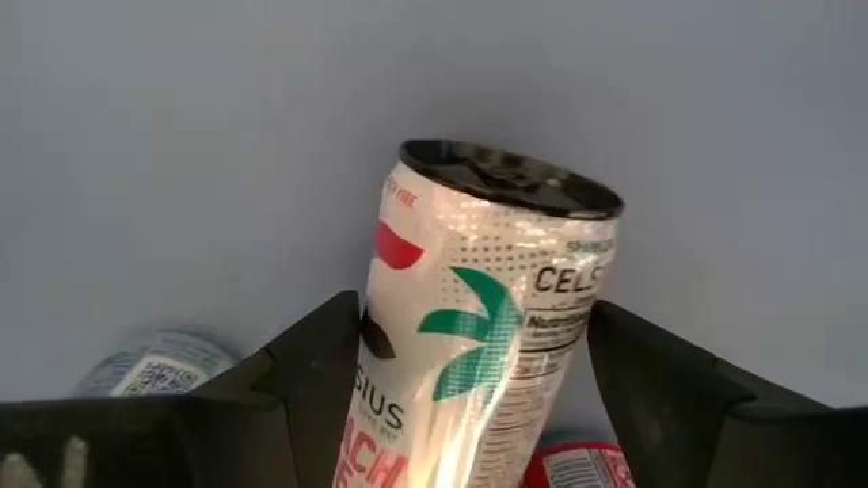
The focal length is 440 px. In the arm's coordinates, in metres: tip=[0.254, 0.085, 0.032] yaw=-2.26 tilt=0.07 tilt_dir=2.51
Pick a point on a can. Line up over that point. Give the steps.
Can: at (498, 224)
Spot straight below the gripper: (479, 321)
Offset right in the image ≈ 0.000 m
Offset up in the image ≈ 0.034 m
Image right, in the arm's axes = (cos(yaw), sin(yaw)) = (cos(-2.26), sin(-2.26)) = (-0.636, -0.772)
Image up, in the arm's axes = (-sin(yaw), cos(yaw)) = (0.772, -0.636)
Move = offset right × image right + offset up × image up = 0.000 × (-0.636, -0.772) + 0.034 × (0.772, -0.636) = (0.026, -0.022) m
New position = tip + move = (0.254, 0.085) + (0.026, -0.022) = (0.280, 0.063) m
Length of the move = √(0.026² + (-0.022)²) = 0.034 m
Lined up before moving (within 0.02 m)? 0.034 ≥ 0.02, so no
